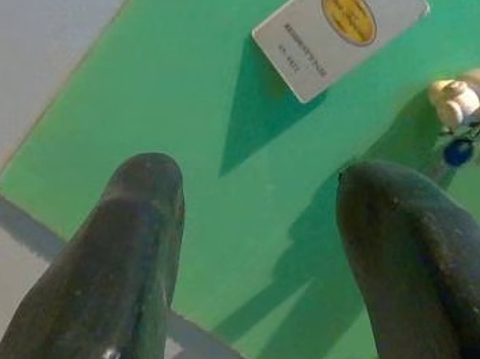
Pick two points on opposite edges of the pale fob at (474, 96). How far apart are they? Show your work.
Actual span ≈ 2.6 cm
Edges: (471, 71), (477, 120)
Span in the image = √((477 − 471)² + (120 − 71)²) = 49 px
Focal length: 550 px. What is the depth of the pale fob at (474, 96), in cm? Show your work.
Distance = focal length × actual span ÷ span in the image = 550 × 2.6 ÷ 49 = 29.2 cm
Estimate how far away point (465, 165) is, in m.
0.32
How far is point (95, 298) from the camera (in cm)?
6.1
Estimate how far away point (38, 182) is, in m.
0.34
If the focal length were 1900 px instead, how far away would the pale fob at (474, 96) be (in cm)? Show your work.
Distance = focal length × actual span ÷ span in the image = 1900 × 2.6 ÷ 49 = 100.8 cm
